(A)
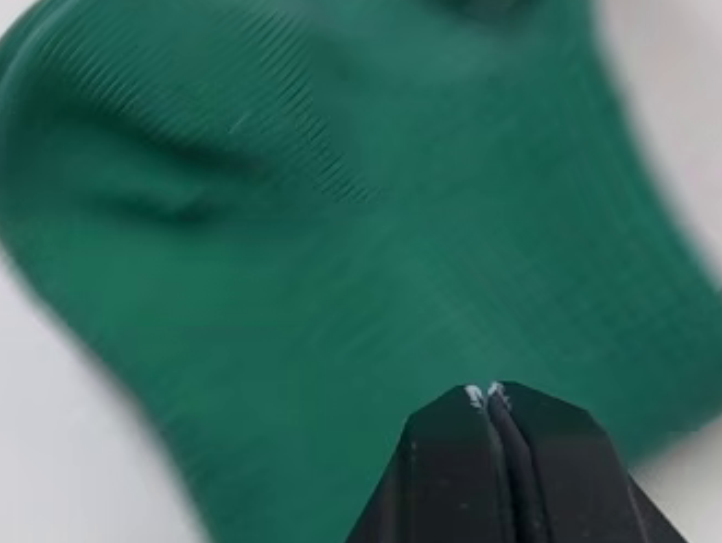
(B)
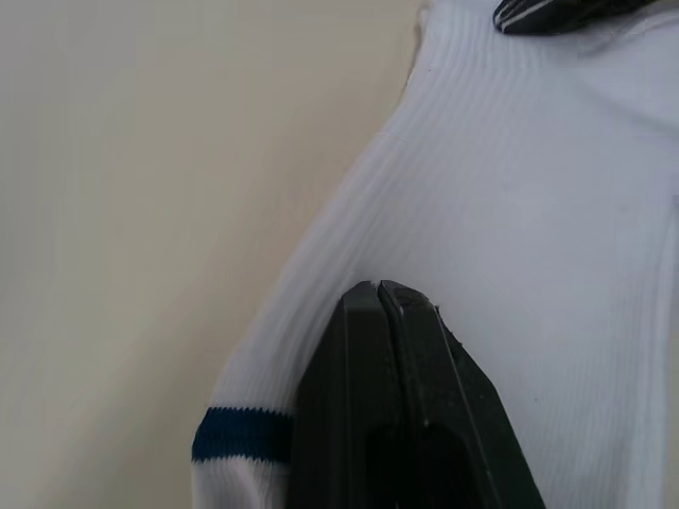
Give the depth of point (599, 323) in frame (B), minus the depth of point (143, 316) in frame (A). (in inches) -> -1.4
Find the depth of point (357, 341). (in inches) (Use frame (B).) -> 2.6
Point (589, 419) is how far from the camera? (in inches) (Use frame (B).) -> 3.4
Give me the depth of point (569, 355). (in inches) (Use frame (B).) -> 3.7
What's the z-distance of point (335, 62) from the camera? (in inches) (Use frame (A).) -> 5.8
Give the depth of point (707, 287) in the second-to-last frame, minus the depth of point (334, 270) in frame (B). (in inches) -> 1.6
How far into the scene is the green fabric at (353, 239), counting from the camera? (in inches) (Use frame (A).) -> 5.5
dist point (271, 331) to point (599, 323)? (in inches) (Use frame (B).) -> 3.0
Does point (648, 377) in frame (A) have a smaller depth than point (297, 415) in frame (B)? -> no
